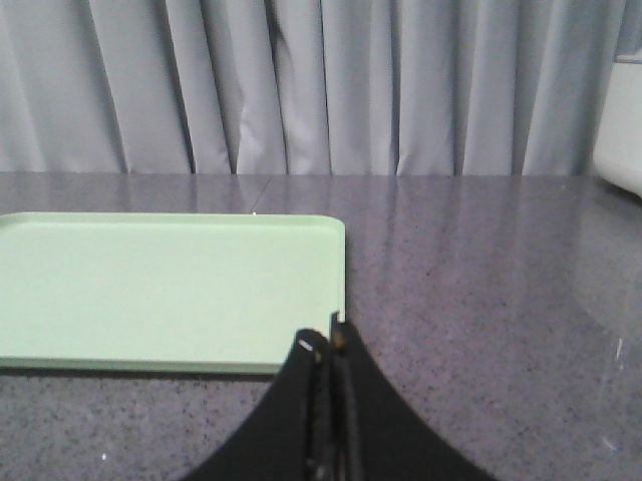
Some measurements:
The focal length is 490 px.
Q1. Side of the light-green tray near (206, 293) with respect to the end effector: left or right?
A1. It's left for the light-green tray near (206, 293).

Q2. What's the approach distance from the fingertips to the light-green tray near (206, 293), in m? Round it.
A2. I'd say 0.25 m.

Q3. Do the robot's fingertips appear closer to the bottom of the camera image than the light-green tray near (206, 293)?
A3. Yes.

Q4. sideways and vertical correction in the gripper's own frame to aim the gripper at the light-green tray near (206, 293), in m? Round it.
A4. The gripper should go 0.09 m to the left and 0.11 m down.

